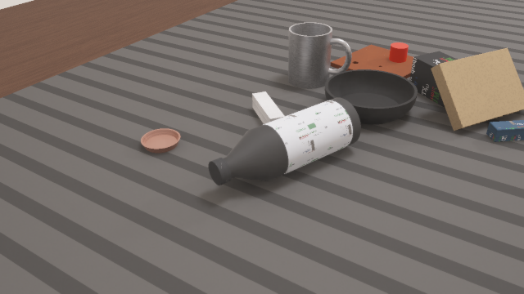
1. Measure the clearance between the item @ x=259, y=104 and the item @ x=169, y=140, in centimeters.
12.6 centimeters
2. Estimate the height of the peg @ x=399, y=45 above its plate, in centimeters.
2.7 centimeters
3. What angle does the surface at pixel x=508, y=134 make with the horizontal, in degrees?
90 degrees
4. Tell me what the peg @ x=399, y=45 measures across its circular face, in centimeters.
3.2 centimeters
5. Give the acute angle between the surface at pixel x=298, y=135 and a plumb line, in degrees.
45 degrees
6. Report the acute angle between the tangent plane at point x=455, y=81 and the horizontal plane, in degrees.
48 degrees
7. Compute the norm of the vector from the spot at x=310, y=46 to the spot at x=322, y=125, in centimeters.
22.6 centimeters
